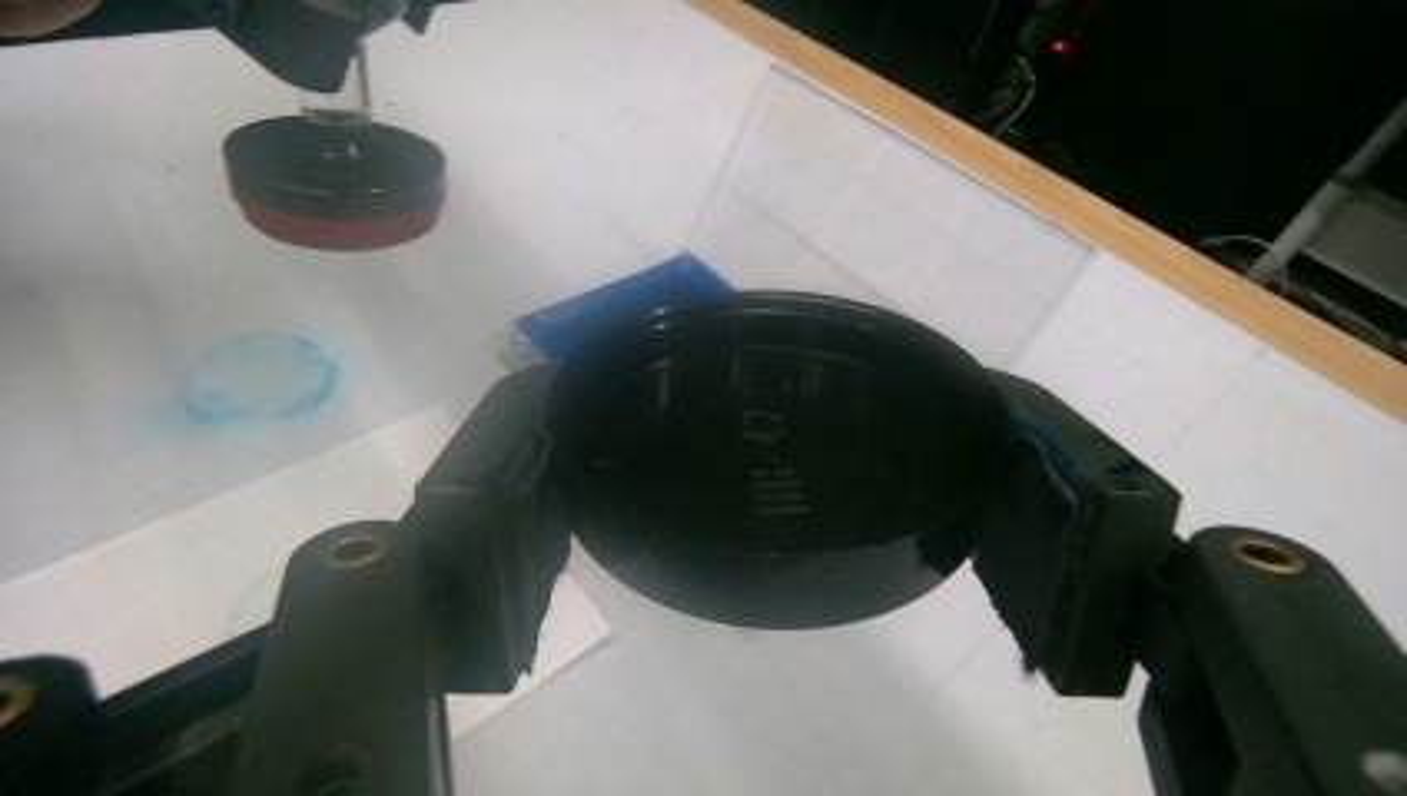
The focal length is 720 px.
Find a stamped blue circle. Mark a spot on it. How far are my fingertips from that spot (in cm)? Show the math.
Where the fingertips would meet: at (759, 440), depth ≈ 11.2 cm
Stamped blue circle: at (260, 379), depth ≈ 25.1 cm
Forward = object depth - fingertip depth = 25.1 - 11.2 = 13.9 cm
Right of the fingertips ≈ -16.3 cm
Down from the fingertips ≈ -1.3 cm
Distance = sqrt(forward^2 + right^2 + down^2) = sqrt(13.9^2 + (-16.3)^2 + (-1.3)^2) = 21.5 cm
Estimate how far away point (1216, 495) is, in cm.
27.4
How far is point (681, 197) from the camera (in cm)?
37.1
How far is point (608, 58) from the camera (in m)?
0.474
